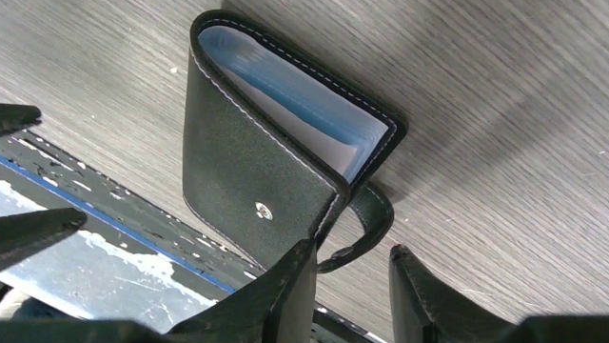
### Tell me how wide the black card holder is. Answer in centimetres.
approximately 9.3 cm

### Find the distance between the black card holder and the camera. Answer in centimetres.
approximately 11.6 cm

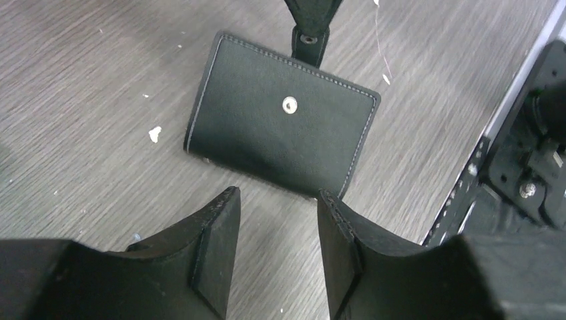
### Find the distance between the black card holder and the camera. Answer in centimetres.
approximately 17.3 cm

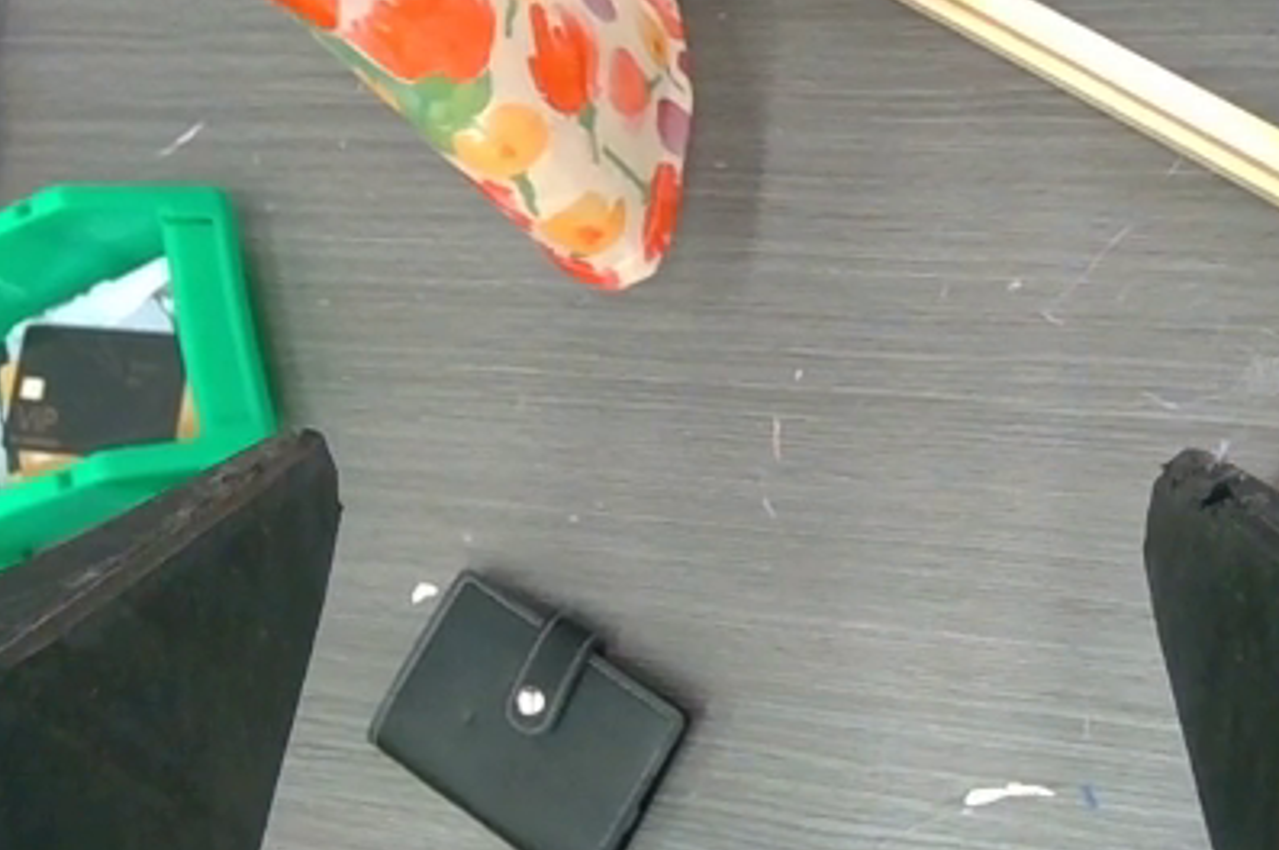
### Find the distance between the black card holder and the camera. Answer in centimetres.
approximately 50.3 cm

